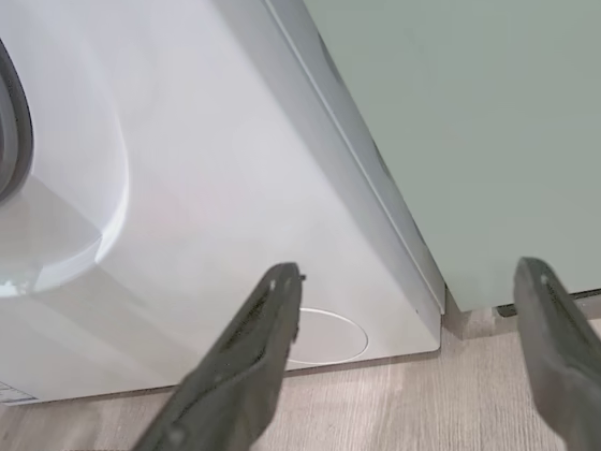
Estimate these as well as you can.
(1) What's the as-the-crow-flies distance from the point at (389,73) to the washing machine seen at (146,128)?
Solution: approx. 14.9 cm
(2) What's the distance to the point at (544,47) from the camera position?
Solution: approx. 24.7 cm
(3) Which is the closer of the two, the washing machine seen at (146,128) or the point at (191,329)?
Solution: the washing machine seen at (146,128)
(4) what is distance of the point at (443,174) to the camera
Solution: approx. 32.6 cm
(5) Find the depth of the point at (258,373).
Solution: approx. 8.2 cm
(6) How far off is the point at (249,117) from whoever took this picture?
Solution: approx. 31.0 cm
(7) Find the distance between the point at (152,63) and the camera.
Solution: approx. 29.2 cm
